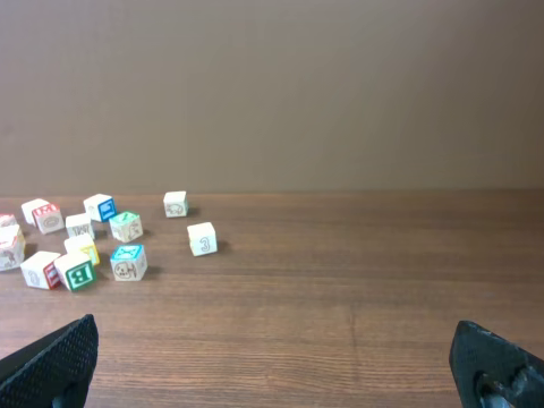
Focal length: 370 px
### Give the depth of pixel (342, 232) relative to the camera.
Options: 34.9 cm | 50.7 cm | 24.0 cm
50.7 cm

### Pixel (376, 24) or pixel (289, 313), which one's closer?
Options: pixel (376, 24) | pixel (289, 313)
pixel (289, 313)

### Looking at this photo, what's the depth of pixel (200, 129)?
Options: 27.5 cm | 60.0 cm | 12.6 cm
60.0 cm

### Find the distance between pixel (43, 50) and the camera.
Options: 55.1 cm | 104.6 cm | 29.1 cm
55.1 cm

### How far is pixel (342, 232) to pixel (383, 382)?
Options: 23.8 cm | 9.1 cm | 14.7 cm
23.8 cm

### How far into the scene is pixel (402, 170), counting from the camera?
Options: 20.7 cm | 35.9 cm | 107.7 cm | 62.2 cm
62.2 cm

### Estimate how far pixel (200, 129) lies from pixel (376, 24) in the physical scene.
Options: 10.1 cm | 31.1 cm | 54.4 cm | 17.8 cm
31.1 cm

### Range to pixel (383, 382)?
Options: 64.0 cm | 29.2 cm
29.2 cm

